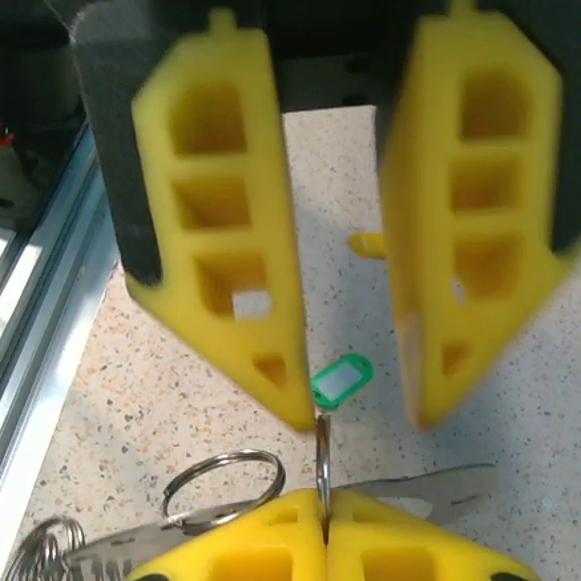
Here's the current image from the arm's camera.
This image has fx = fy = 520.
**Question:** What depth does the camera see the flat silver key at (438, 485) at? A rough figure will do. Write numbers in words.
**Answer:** Two hundred ninety-seven millimetres

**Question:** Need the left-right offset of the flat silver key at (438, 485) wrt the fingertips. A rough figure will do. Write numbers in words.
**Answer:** Sixty-six millimetres right

